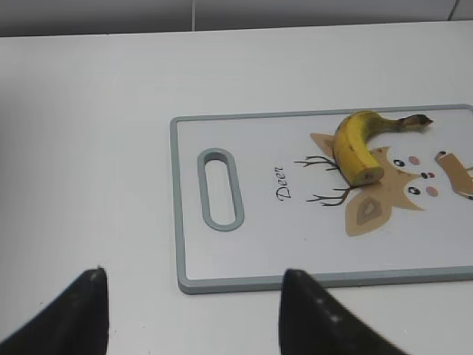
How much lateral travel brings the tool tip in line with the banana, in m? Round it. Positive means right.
0.17
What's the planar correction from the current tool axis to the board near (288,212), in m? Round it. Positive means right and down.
0.10, 0.11
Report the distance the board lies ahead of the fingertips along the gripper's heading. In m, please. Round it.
0.30
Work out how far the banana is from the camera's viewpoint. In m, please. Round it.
0.44
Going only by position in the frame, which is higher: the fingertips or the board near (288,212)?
the board near (288,212)
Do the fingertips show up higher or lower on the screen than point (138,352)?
higher
